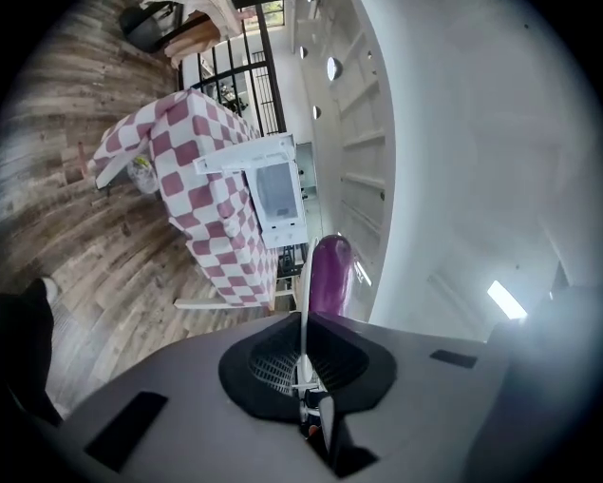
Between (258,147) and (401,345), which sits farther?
(258,147)

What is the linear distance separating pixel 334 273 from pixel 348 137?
6.196 metres

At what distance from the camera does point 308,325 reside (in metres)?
0.097

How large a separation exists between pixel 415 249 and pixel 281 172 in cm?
241.2

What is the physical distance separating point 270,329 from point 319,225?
6715mm

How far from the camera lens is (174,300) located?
2.707 ft

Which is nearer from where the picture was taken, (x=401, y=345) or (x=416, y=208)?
(x=401, y=345)

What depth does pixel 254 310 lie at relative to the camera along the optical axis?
224.5 cm

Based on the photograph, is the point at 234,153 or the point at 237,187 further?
the point at 237,187

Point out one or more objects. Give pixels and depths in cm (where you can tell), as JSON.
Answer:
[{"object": "red-and-white checked table", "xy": [210, 181], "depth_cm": 39.4}, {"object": "plate", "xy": [306, 296], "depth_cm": 10.8}, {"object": "white microwave", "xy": [276, 193], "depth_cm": 71.1}, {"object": "black railing", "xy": [252, 67]}, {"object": "eggplant", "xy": [329, 274], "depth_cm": 13.3}]

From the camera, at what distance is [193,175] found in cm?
37.2

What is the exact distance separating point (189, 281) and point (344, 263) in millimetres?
1386

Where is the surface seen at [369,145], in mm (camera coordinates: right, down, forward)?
(2082, -2923, 3680)

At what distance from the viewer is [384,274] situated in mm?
2240

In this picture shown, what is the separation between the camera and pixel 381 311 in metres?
2.853

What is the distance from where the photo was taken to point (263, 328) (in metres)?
0.080

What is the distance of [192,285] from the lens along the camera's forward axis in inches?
41.42

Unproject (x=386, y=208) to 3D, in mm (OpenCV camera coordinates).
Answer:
(1166, -455, 1796)
